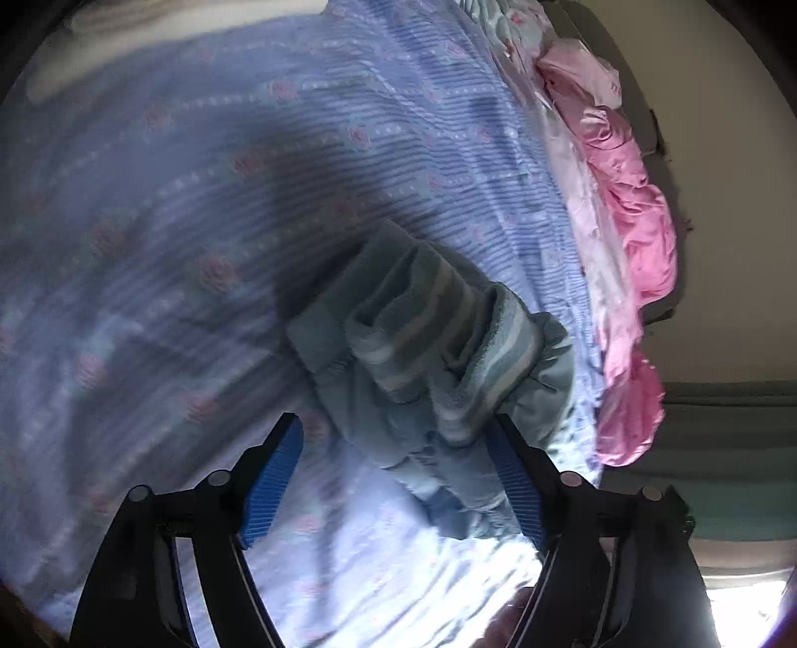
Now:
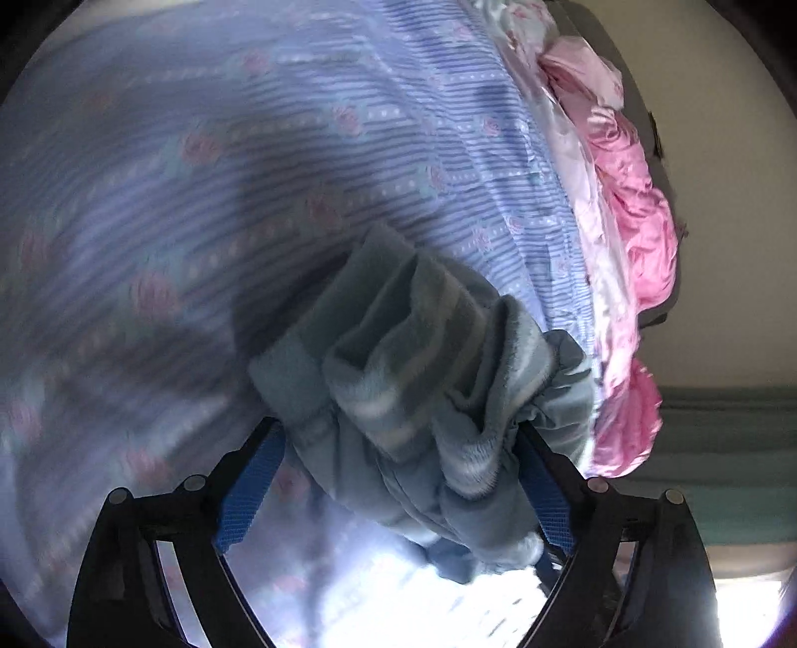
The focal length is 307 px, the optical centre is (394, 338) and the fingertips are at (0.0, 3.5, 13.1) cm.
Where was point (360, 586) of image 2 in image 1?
[369, 534]
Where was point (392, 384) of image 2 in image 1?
[392, 339]
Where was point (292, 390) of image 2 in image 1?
[319, 343]
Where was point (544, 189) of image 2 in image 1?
[533, 188]
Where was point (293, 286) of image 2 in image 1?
[322, 268]
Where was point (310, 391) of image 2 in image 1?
[333, 344]
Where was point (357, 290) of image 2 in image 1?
[369, 270]
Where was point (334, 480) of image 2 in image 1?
[348, 420]
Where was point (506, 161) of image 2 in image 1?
[498, 165]
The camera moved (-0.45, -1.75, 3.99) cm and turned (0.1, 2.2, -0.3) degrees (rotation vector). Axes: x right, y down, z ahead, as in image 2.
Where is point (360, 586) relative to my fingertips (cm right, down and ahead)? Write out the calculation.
In image 1: (369, 534)
Lens distortion: too large to triangulate
Depth by eye ≈ 15.1 cm
Right of the camera ≈ -2.2 cm
Down from the camera ≈ 16.3 cm
Offset = (right, down, depth) - fingertips = (-2.2, 16.3, 15.1) - (0.0, 3.5, 13.1) = (-2.2, 12.8, 2.0) cm
Would the fingertips close on that exact spot? no
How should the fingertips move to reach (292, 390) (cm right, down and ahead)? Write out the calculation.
In image 1: (319, 343)
Lens distortion: small
Corrected for the turn = (319, 343) rotated by (-0.1, -2.2, 0.3) degrees = (306, 343)
Parallax in y = 343 - 390 = -47 px
Pixels from centre = 343 - 338 = 5 px
Depth = (focal length · move down - pixels from centre · move ahead) / parallax = (307 · (-1.75) - 5 · 3.99) / (-47) = (-537.25 - 19.95) / (-47) = -557.2 / (-47) = 11.9 cm
Right of the camera ≈ -4.2 cm
Down from the camera ≈ 2.1 cm
Offset = (right, down, depth) - fingertips = (-4.2, 2.1, 11.9) - (0.0, 3.5, 13.1) = (-4.2, -1.4, -1.2) cm
Would the fingertips close on that exact spot? maybe
